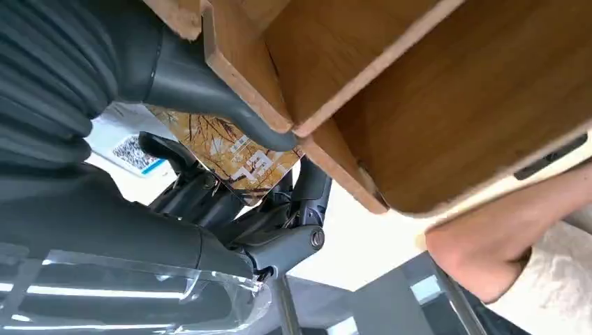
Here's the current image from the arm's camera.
Input: Determine the distance from the spot at pixel 146,169 to the spot at pixel 126,118. I need it in metres. Reply in plain English.
Output: The spot at pixel 146,169 and the spot at pixel 126,118 are 0.042 m apart.
Input: Work out which of the QR code and the spot at pixel 552,211 is closer to the camera. Reply in plain English.
Output: Of the QR code and the spot at pixel 552,211, the lower depth value goes to the QR code.
